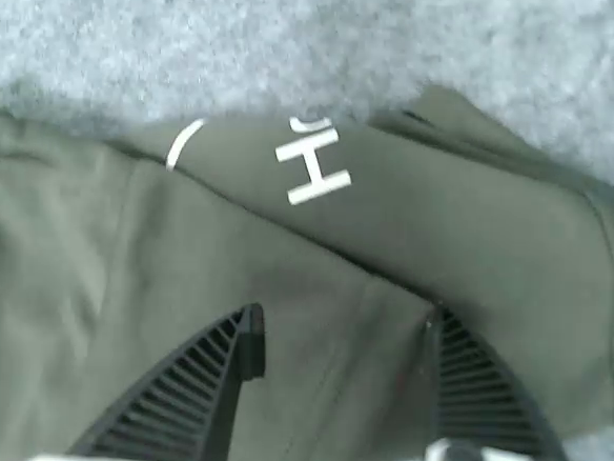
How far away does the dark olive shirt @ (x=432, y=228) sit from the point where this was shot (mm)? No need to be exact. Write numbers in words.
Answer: One hundred sixty millimetres.
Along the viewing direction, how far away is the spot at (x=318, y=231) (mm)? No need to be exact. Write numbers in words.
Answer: One hundred sixty-five millimetres.
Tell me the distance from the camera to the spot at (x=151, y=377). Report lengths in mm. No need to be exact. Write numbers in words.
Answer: Ninety-seven millimetres.
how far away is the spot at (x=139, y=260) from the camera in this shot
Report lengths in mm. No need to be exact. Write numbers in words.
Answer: One hundred sixty-eight millimetres.
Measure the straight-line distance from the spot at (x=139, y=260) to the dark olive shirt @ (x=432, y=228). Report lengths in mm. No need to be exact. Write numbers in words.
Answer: One hundred two millimetres.
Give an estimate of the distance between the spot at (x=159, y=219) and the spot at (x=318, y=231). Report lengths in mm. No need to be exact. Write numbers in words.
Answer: Fifty-six millimetres.
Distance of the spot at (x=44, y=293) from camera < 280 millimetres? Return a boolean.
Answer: True
